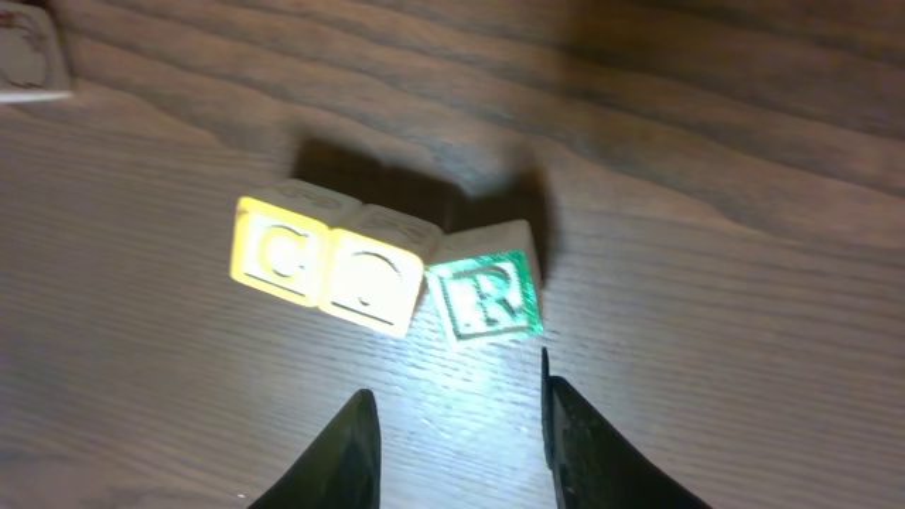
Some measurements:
[INFO] hand lateral shift for the block at (287, 214): left 4.9 centimetres
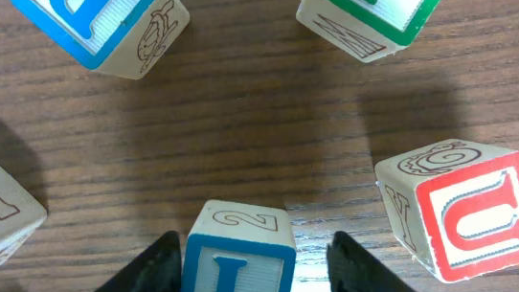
[INFO] hand lateral shift for the block at (457, 187): right 5.5 centimetres
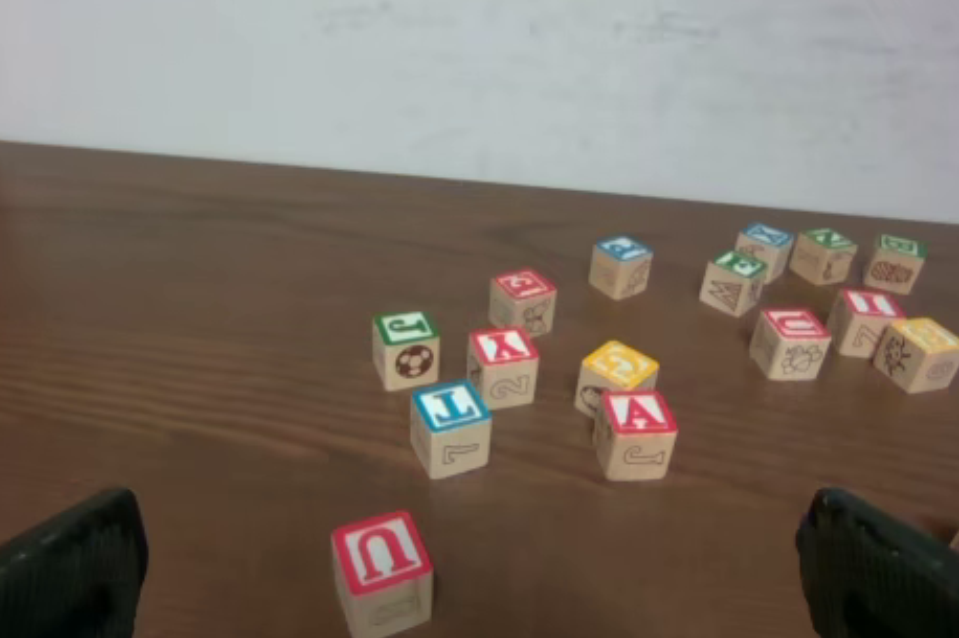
[INFO] hand lateral shift for the block at (382, 559): left 3.0 centimetres
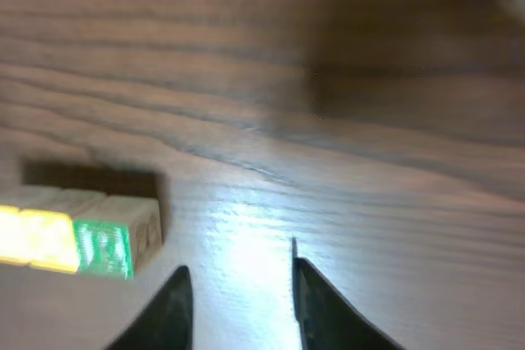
[INFO] hand lateral shift for the block at (117, 227): left 5.2 centimetres
